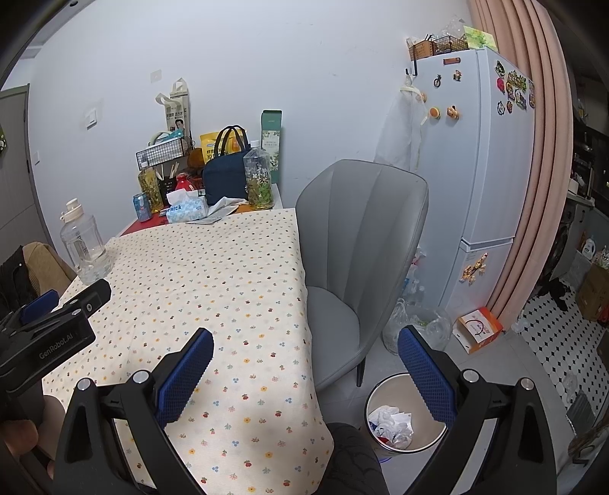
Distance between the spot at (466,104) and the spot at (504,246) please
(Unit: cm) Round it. That's roughly 73 cm.
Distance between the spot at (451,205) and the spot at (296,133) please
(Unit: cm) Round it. That's roughly 80 cm.
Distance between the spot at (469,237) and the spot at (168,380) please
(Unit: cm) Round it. That's roughly 106 cm.
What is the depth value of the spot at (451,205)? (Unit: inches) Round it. That's 35 in.
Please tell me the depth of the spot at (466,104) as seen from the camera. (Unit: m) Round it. 0.61 m, roughly.
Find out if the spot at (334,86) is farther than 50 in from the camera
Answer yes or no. no
